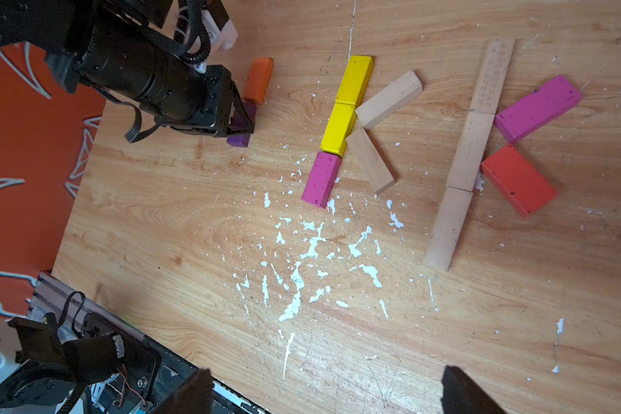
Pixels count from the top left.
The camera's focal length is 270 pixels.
fingertips → the plain wood stem at pixel 469,151: 25 centimeters
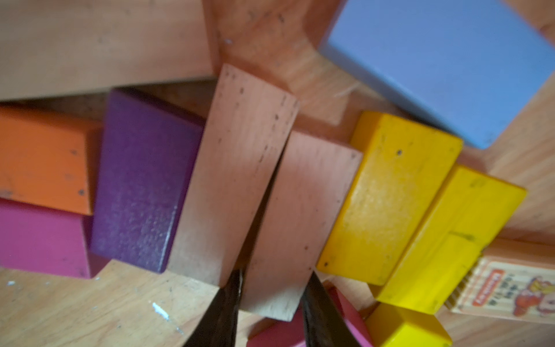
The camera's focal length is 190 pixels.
fingertips → the plain wood block at pixel 299,216: 5 centimeters
